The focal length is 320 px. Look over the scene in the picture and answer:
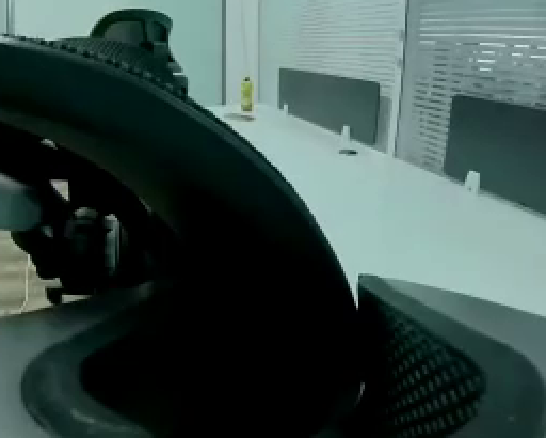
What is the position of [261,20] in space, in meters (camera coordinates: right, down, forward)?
(-0.082, -1.252, 1.783)

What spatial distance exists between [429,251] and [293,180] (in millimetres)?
422

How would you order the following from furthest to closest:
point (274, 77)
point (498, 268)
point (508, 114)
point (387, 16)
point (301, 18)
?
point (274, 77)
point (301, 18)
point (387, 16)
point (508, 114)
point (498, 268)

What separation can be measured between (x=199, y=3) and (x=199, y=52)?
1.558ft

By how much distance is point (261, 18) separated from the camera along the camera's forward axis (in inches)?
69.98

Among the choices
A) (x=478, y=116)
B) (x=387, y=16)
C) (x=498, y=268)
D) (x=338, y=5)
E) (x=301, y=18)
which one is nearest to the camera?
(x=498, y=268)

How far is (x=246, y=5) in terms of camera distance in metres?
2.024

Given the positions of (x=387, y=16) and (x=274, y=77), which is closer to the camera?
(x=387, y=16)

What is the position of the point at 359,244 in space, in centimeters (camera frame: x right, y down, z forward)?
(16.5, 5.3, 62.5)

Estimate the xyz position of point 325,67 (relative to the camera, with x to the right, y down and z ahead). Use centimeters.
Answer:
(24.1, -67.4, 132.6)

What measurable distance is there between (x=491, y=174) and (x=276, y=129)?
0.915 m

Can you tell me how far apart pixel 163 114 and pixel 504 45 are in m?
0.912

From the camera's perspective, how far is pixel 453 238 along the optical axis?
62.6cm

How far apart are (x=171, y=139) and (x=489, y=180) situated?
922mm

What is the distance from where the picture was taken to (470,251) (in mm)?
585

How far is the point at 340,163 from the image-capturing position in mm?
1029

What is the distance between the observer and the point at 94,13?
7.385 feet

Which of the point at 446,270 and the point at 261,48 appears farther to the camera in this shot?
the point at 261,48

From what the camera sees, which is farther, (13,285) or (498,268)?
(13,285)

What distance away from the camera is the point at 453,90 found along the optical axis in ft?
2.633

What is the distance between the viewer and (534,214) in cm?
68.0

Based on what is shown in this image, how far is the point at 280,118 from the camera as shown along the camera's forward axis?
1.610 metres

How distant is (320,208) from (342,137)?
625 millimetres
